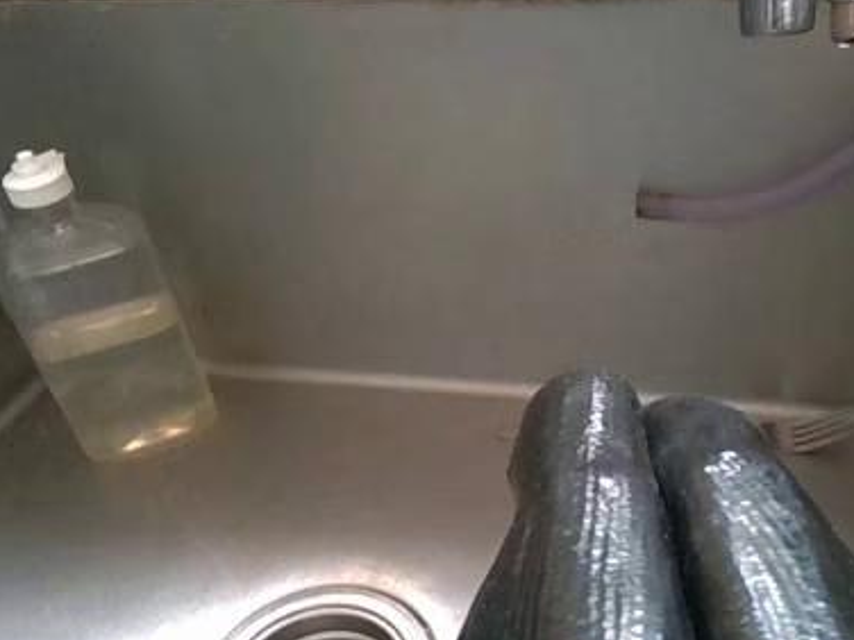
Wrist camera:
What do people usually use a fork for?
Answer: A fork is normally used for picking up and eating food.
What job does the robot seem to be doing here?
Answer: It seems to be reaching into the sink, perhaps to pick up or clear out the items there, though the exact task isn't certain.
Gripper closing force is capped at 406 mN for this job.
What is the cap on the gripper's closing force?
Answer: The closing force is capped at 406 mN.
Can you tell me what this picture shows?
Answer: It shows a metal sink with a partly filled clear bottle leaning in the left corner, a fork at the right, a purplish tube on the back wall, and two shiny dark gripper fingers in front.
4 centimeters wide hole, the bottle located at (91, 316) pass or not
(Y/N)
Answer: N
